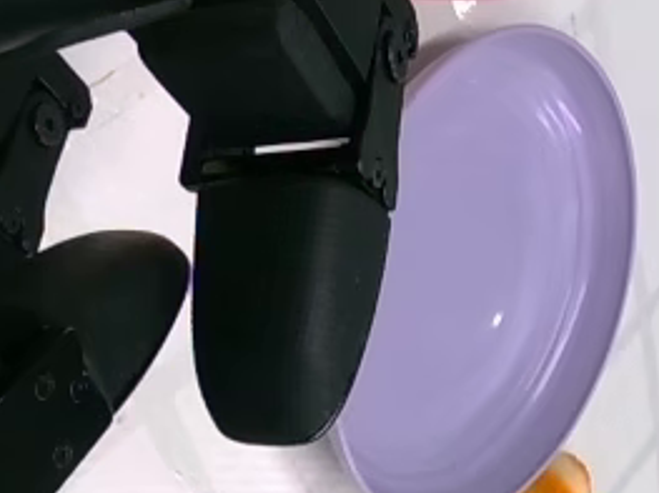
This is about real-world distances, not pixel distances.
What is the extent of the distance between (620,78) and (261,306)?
0.383 m

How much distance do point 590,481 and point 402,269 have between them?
0.182m

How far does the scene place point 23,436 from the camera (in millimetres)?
98

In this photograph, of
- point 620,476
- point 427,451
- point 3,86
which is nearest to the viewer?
point 3,86

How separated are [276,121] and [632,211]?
35.1cm

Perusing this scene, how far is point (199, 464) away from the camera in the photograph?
1.063 feet

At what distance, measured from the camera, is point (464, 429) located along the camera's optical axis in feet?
1.385

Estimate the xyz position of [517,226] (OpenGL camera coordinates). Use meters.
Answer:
(0.080, 0.009, -0.434)

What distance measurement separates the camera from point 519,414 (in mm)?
438

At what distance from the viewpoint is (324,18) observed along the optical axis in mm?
127

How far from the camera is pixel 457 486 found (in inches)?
16.03

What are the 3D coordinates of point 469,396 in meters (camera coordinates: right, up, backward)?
(0.059, -0.064, -0.426)

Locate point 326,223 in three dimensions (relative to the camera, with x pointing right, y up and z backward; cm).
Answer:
(-0.1, 0.3, -13.5)

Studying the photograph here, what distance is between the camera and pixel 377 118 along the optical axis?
141 millimetres

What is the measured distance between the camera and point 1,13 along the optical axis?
67 mm

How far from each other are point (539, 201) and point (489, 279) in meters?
0.047

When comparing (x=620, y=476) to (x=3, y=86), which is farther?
(x=620, y=476)

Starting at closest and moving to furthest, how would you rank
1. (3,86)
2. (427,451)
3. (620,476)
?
1. (3,86)
2. (427,451)
3. (620,476)

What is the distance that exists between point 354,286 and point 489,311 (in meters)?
0.297

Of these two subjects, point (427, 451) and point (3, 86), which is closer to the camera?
point (3, 86)

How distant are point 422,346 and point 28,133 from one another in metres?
0.286

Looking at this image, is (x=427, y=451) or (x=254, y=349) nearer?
(x=254, y=349)

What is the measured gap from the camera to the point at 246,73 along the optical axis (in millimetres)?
129
